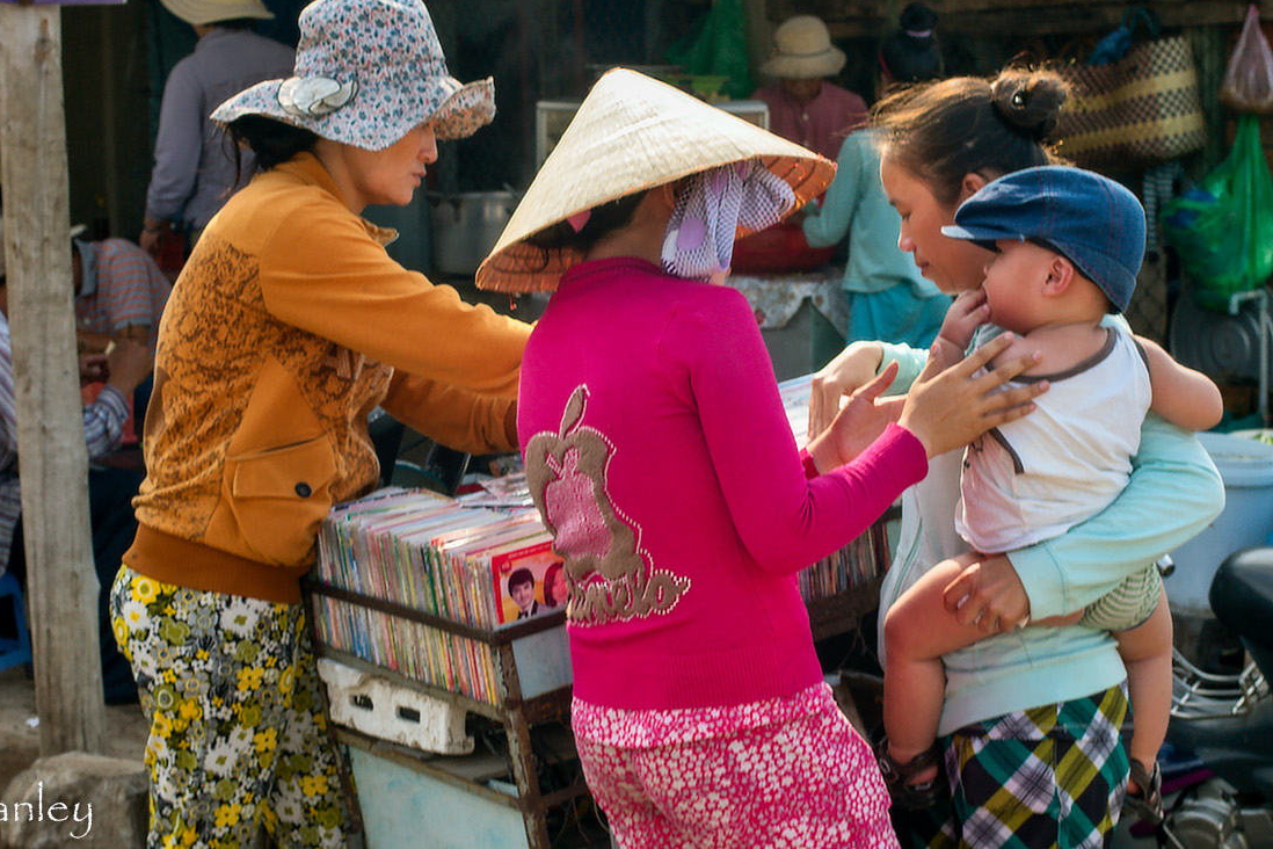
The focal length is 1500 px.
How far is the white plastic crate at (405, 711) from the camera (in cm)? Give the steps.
Edge pixels: (327, 689), (474, 742)
Actual span ≈ 26.8 cm
Span in the image = √((474 - 327)² + (742 - 689)²) = 156 px
Depth = focal length · actual span / span in the image = 1500 · 26.8 / 156 = 257.7 cm
